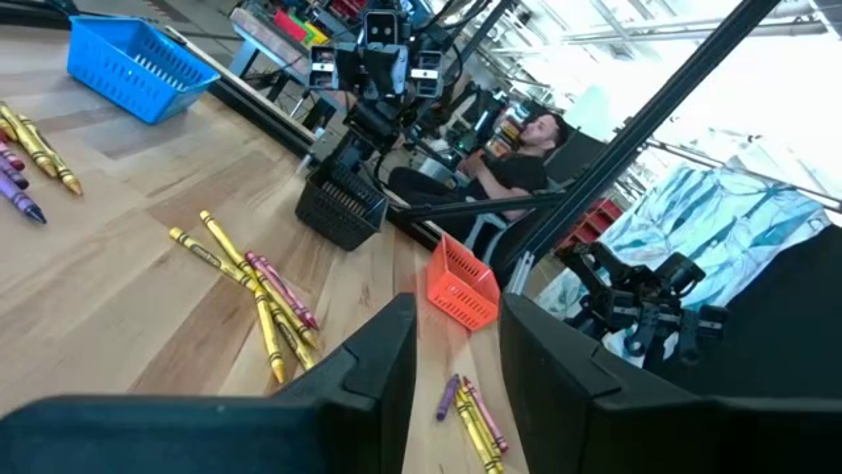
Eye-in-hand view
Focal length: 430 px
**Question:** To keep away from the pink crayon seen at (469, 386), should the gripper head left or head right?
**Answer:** left

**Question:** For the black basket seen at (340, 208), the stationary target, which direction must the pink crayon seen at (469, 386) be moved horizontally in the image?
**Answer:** left

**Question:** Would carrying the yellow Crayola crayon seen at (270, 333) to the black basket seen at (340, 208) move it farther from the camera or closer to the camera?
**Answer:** farther

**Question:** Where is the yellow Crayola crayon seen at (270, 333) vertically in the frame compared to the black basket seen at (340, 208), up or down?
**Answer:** down

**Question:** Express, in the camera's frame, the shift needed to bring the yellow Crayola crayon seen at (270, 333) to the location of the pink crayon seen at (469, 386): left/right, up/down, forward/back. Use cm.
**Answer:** 17.4 to the right; 9.1 down; 14.2 forward

